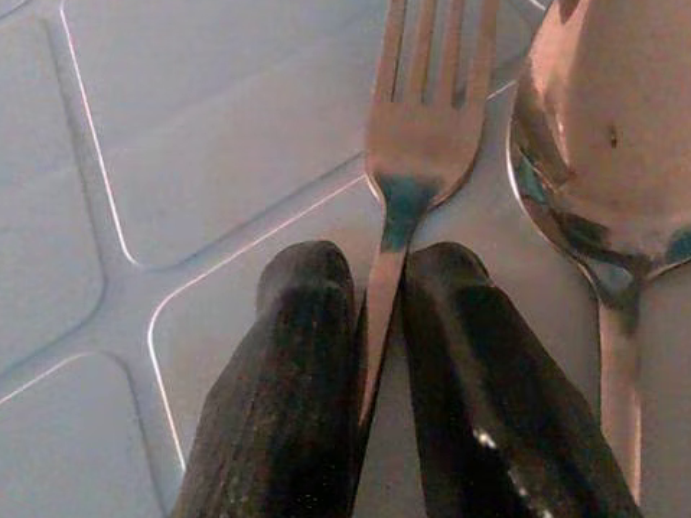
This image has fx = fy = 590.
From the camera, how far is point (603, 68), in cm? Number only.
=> 11.2
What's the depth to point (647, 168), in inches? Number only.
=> 4.1
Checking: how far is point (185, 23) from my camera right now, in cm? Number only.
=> 13.8
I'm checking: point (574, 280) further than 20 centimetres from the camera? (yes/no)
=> no
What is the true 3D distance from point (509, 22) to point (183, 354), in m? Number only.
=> 0.091
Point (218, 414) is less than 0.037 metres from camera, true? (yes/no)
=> no
